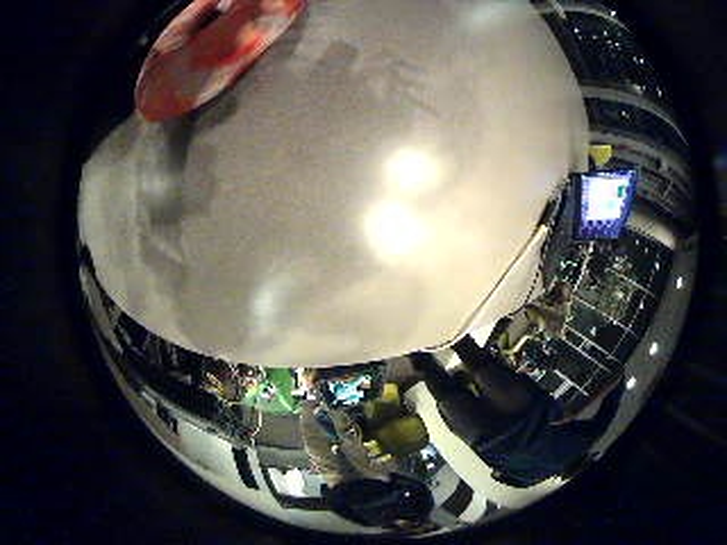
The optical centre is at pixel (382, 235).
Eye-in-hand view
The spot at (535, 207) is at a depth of 22.6 centimetres.
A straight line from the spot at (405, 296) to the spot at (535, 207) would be 26.1 centimetres long.
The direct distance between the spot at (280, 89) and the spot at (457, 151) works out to 13.4 centimetres.
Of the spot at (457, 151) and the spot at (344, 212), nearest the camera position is the spot at (344, 212).
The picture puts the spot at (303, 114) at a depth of 7.9 centimetres.
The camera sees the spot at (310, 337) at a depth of 12.3 centimetres.
